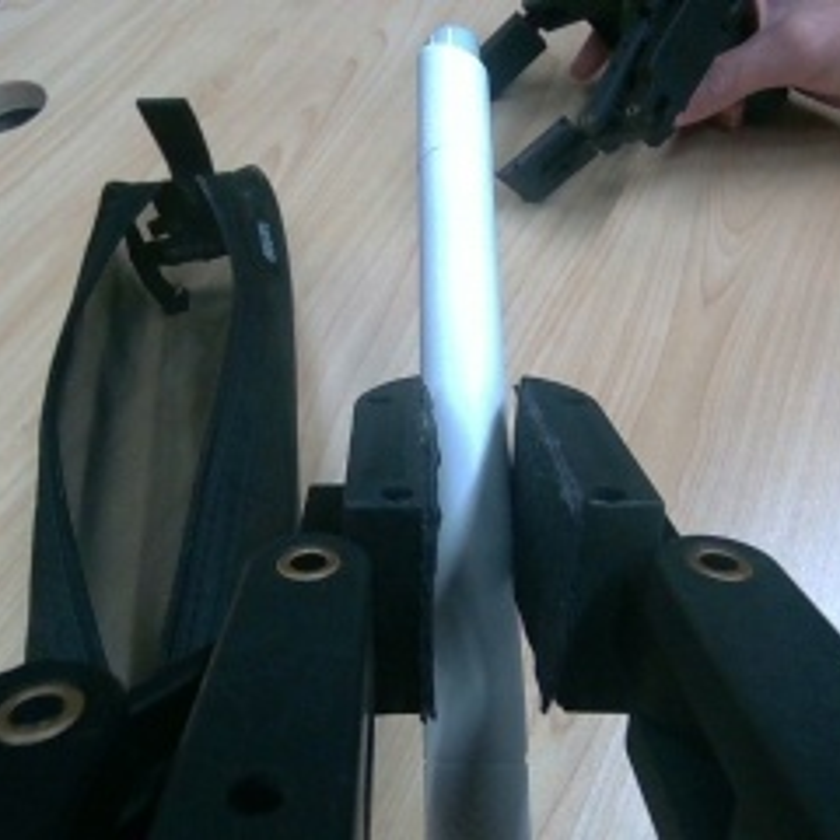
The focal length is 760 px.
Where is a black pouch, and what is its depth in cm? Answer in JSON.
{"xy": [169, 495], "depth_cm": 27.9}
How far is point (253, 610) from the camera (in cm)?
6.7
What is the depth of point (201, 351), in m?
0.32
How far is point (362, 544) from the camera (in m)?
0.08
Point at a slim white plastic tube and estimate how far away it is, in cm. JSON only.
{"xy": [477, 726], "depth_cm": 9.3}
